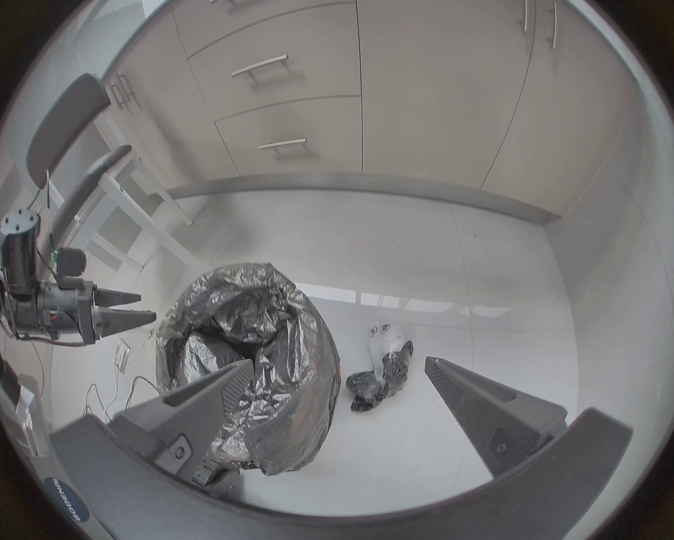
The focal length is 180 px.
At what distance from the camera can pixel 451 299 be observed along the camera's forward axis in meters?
0.42

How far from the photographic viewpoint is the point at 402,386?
335 mm

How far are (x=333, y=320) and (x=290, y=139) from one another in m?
0.52

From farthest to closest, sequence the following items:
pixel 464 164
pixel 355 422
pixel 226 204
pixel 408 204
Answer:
1. pixel 226 204
2. pixel 408 204
3. pixel 464 164
4. pixel 355 422

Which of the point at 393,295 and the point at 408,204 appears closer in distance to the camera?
the point at 393,295

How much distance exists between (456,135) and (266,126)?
1.710 ft

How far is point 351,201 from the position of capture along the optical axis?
0.62 m

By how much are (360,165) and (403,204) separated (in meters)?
0.21

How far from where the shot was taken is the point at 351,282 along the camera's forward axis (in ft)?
1.55

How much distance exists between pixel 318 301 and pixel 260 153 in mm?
506

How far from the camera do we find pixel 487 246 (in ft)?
1.60

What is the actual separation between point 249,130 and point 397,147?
0.44 metres

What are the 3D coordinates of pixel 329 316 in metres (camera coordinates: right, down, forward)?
(-0.017, 0.113, 0.435)

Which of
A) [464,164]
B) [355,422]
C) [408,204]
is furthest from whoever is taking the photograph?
[408,204]

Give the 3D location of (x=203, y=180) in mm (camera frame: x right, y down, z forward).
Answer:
(-574, -384, 625)

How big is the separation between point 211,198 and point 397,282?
2.991ft

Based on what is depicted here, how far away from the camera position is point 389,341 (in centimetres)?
32.5

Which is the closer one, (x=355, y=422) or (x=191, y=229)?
(x=355, y=422)

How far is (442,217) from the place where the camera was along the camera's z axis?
55.6cm

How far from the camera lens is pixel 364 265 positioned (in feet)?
1.62

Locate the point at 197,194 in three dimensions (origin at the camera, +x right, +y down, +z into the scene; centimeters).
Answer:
(-75.1, -40.3, 78.8)

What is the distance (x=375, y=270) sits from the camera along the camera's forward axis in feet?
1.58

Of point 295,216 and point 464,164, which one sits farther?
point 295,216
